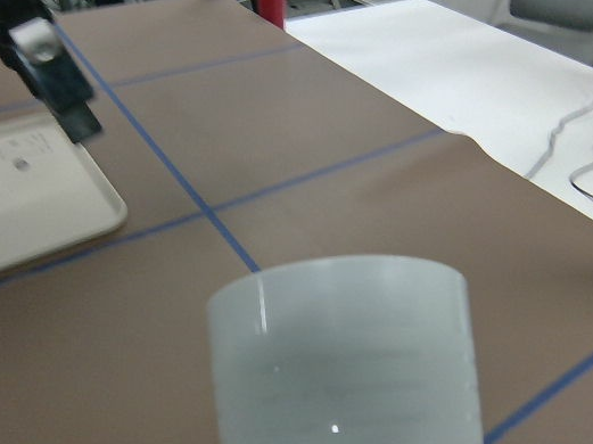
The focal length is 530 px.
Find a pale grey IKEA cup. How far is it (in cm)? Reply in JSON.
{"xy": [346, 372], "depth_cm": 11.7}
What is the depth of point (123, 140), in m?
0.763
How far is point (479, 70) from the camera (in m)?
1.245
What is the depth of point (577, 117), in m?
1.078
